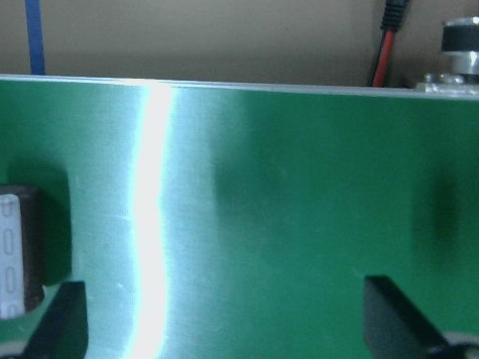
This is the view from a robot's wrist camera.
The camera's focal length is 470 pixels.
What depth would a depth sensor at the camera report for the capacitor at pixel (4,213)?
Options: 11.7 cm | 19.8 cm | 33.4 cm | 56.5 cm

19.8 cm

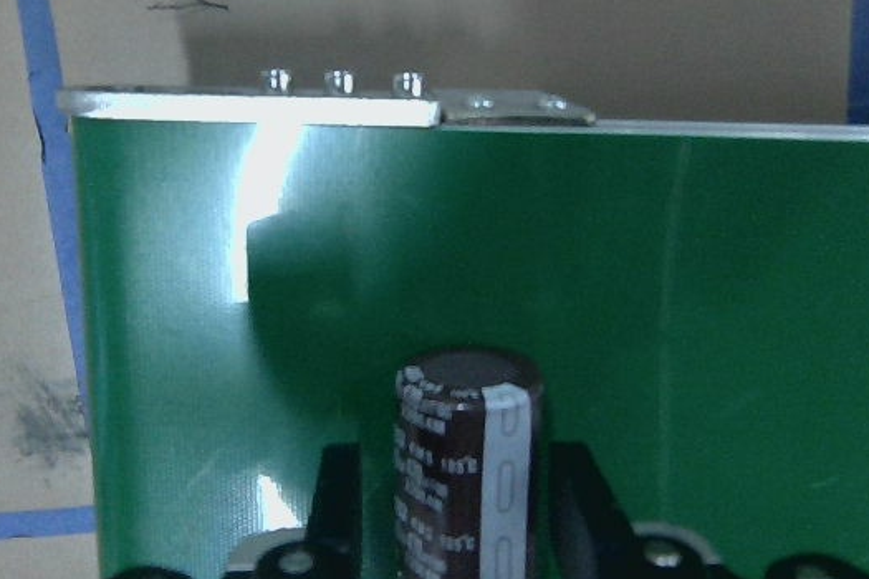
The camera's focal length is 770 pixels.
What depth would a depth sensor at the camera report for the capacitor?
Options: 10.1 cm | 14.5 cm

14.5 cm

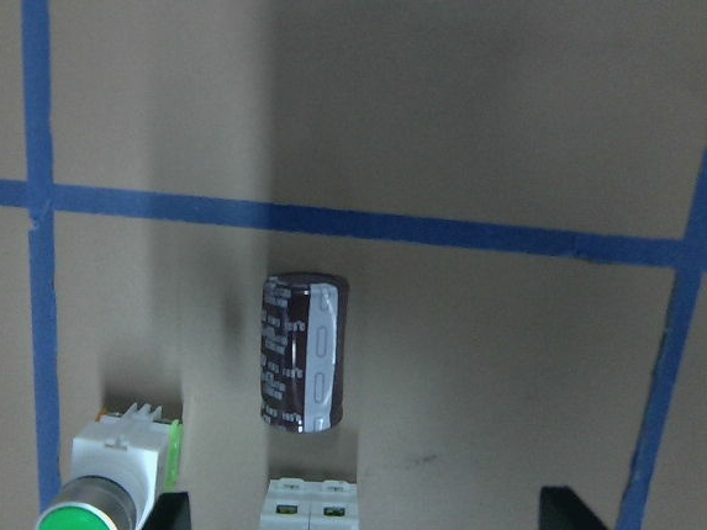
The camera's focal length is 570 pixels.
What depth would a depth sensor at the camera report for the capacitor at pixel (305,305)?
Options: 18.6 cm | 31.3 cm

18.6 cm

